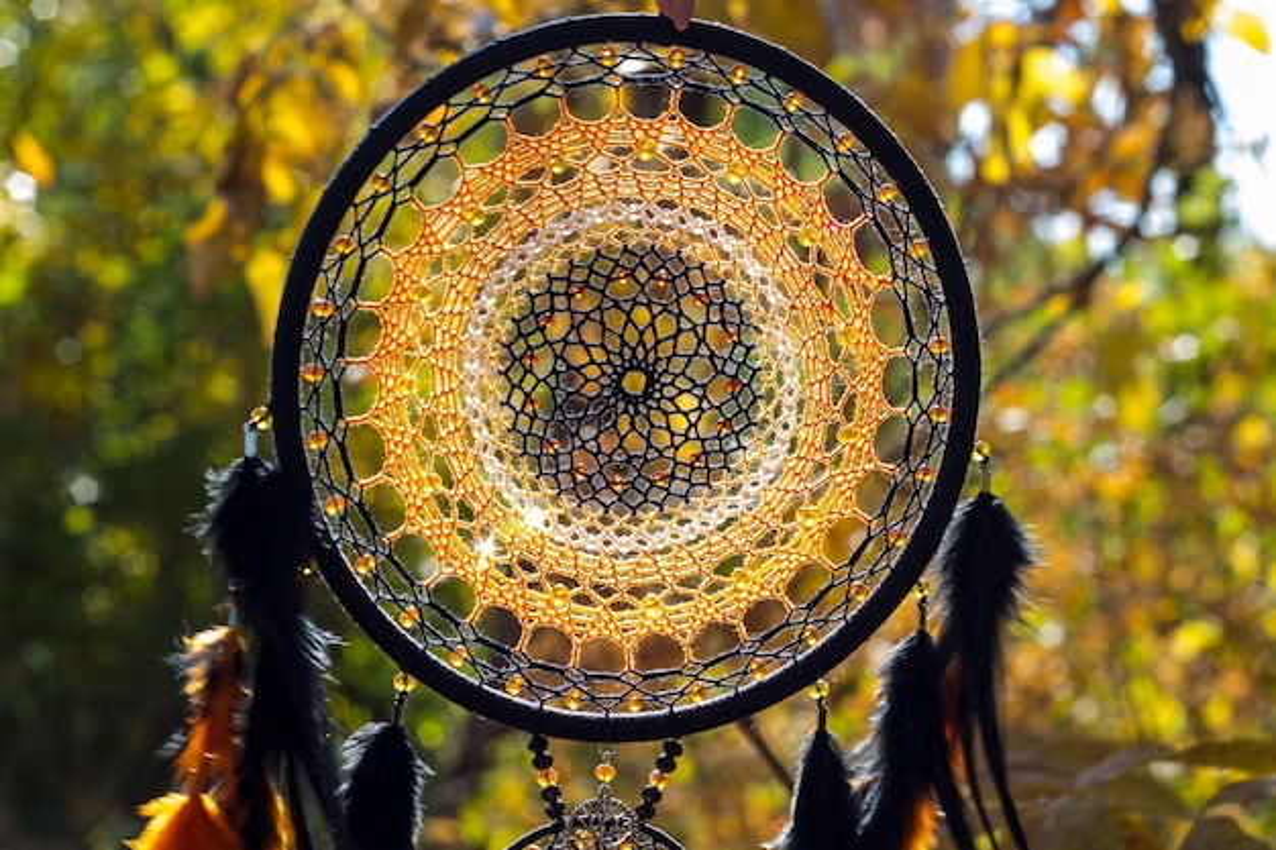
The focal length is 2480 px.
Verify: width of the black hoop rim at x=957, y=425 > 0.3 metres? Write 1 for yes and 0 for no. -> 0
What distance separates the dreamcatcher hoop at x=657, y=327 from the camera? Answer in a sentence. -> Seen from the camera, the dreamcatcher hoop at x=657, y=327 lies at a depth of 0.839 metres.
Is the dreamcatcher hoop at x=657, y=327's width under 0.1 metres? Write 1 for yes and 0 for no. -> 0
From the camera, how far is the black hoop rim at x=957, y=425? Answer in a sentence. -> From where the picture was taken, the black hoop rim at x=957, y=425 is about 0.750 metres away.
